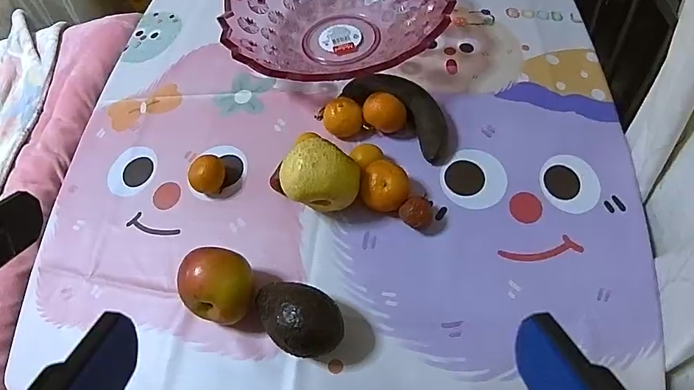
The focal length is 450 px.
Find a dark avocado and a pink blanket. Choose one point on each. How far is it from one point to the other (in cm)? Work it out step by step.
Dark avocado: at (302, 320), depth ≈ 33.5 cm
Pink blanket: at (90, 48), depth ≈ 86.5 cm
Difference in the image plane ≈ 64.7 cm
Depth difference = 86.5 - 33.5 = 53.0 cm
Distance = sqrt(difference in the image plane^2 + depth difference^2) = sqrt(64.7^2 + 53.0^2) = 83.6 cm
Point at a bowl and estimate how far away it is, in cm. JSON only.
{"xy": [347, 11], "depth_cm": 57.8}
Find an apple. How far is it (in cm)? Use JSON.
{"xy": [213, 277], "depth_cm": 35.1}
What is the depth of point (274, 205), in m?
0.444
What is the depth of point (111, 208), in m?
0.475
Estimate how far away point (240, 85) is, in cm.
54.0
